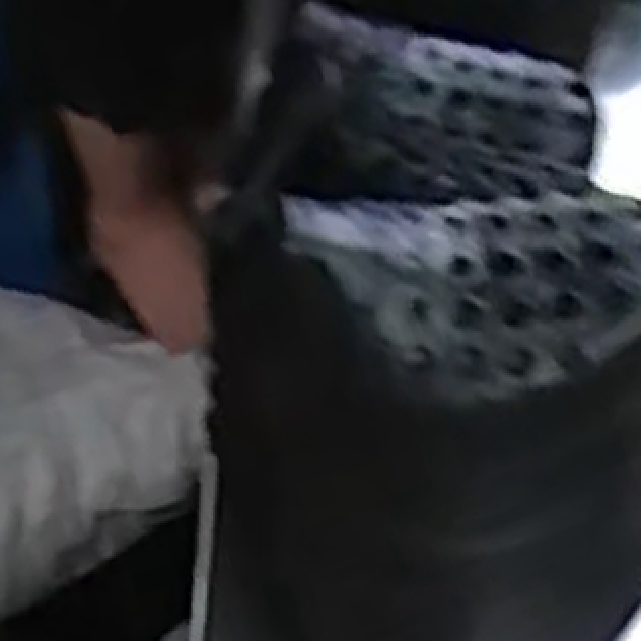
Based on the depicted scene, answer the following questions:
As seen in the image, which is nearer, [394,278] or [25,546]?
[394,278]

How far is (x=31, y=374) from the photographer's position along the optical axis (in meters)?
1.114

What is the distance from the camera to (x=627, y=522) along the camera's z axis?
59.8cm

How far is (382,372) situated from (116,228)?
0.734 metres

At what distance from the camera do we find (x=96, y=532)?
1.119 metres

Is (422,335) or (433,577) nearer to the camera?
(422,335)

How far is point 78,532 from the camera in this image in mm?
1091

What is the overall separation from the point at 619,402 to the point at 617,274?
4.2 cm

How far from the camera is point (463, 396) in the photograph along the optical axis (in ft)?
1.735

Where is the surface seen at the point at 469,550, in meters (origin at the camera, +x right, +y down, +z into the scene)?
(0.053, 0.083, 0.581)

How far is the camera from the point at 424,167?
1.871 feet

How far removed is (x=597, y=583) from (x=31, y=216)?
2.645 feet

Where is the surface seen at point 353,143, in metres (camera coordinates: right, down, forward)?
(0.011, -0.062, 0.559)

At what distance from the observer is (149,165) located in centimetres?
116.5

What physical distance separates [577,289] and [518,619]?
0.165 meters

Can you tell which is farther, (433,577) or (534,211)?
(433,577)

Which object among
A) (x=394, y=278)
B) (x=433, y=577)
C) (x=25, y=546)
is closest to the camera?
(x=394, y=278)

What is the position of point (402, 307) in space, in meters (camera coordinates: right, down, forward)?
(0.026, -0.004, 0.516)

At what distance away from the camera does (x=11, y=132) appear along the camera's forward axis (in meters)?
1.237

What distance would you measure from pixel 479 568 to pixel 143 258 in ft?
2.313

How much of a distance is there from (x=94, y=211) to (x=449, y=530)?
697 millimetres

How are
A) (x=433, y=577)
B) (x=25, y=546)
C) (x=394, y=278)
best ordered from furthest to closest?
(x=25, y=546), (x=433, y=577), (x=394, y=278)

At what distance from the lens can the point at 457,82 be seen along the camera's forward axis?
68.8 centimetres
